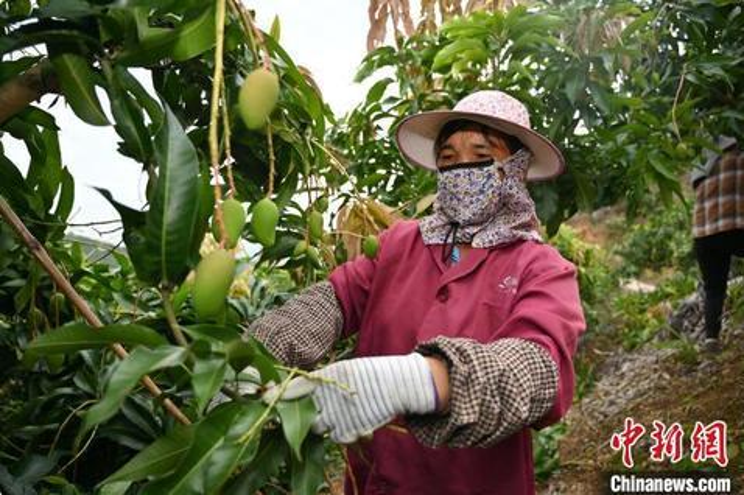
Could you estimate how far the wide-brimmed hat at (484, 114) is from the camera? Approximately 2.20 metres.
I'd like the distance from the camera to the floral face mask at (481, 204). That's 2.15 metres.
Quick one: depth of the striped glove at (364, 394)? Around 1.55 metres.
How much more distant than the spot at pixel (483, 182) is the spot at pixel (537, 75)? Depth difference is 0.79 metres.
What depth would a depth sensor at the camera report for the hanging fruit at (212, 284)? 1.29 metres or so.
From where this photo was taken, how far away is the spot at pixel (427, 98)? Around 3.15 metres.
